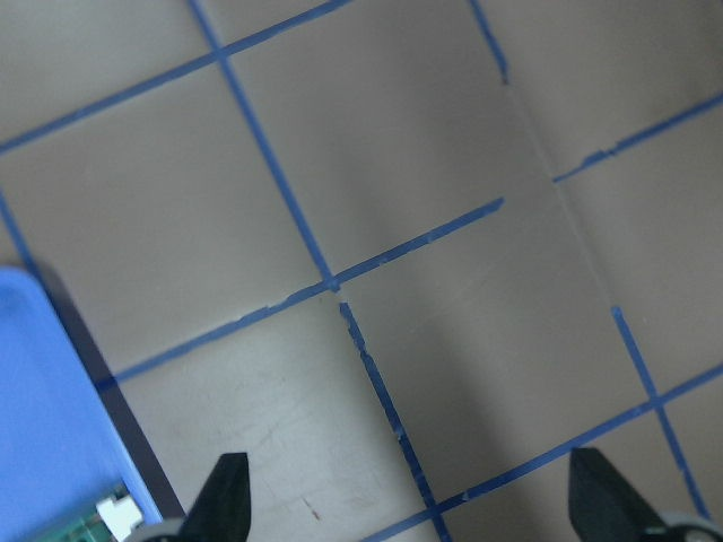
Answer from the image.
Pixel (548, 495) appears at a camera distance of 19.9in.
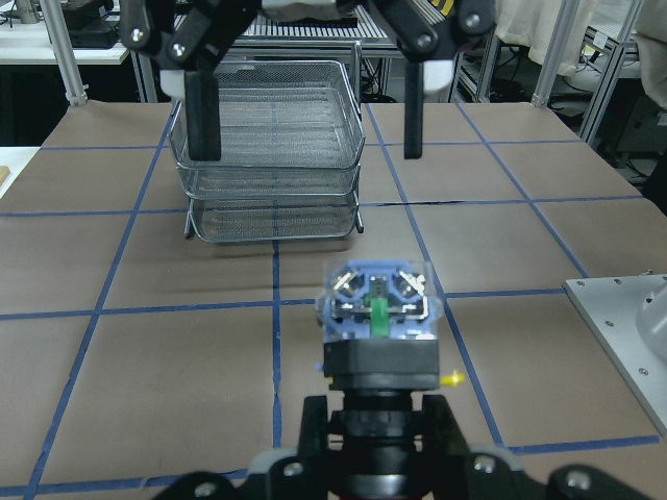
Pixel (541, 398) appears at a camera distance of 22.8in.
